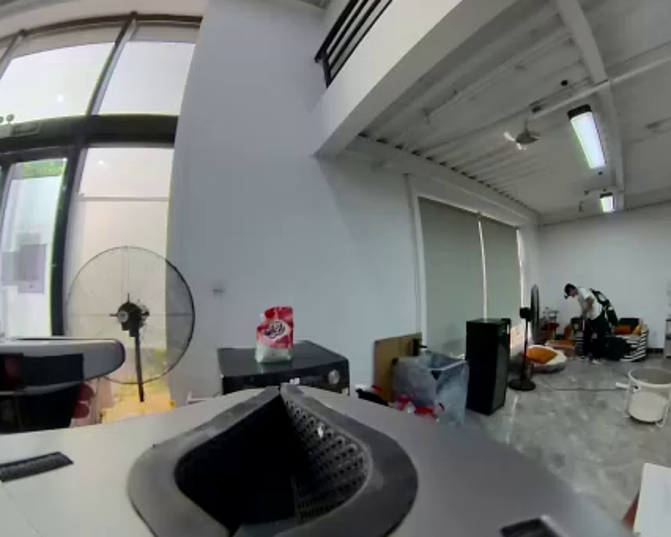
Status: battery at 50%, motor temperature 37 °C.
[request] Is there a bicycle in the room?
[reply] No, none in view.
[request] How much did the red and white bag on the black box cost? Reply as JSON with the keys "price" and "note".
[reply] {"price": null, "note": "The photo doesn't show what the bag cost."}
[request] Which has more distance from the camera: the point at 139,290 or the point at 317,288?
[reply] The point at 317,288.
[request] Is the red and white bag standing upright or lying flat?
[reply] The red and white bag is standing upright.
[request] Range to the spot at 334,377?
[reply] 1050 mm.
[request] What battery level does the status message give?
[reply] 50%
[request] whats closer to the camera the spot at 284,369 or the point at 306,326
[reply] The spot at 284,369.
